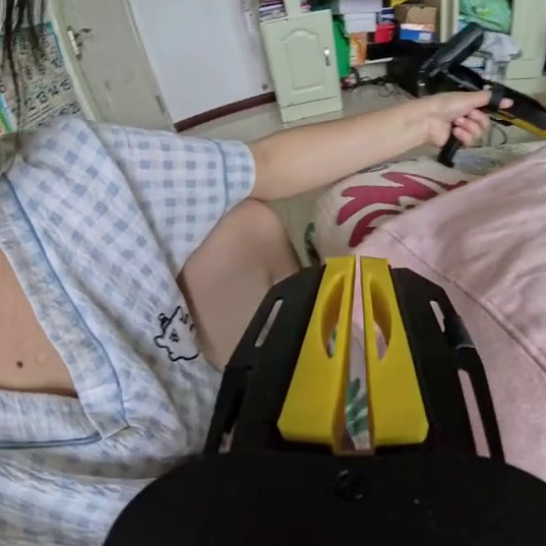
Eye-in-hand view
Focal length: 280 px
The depth of point [114, 330] is 9.0 in.
Along the camera's viewing axis, point [271, 408] is 2.6 in out.
Depth comparison of point [321, 71] and point [208, 73]: the farther is point [208, 73].
The z-distance from the camera to point [119, 285] is 9.7 in.
From the lens, point [267, 121] is about 78.8 in away.
A straight line from point [267, 121] to point [114, 330] would be 83.9 in long.
Point [100, 243] has a depth from the camera of 9.2 in.
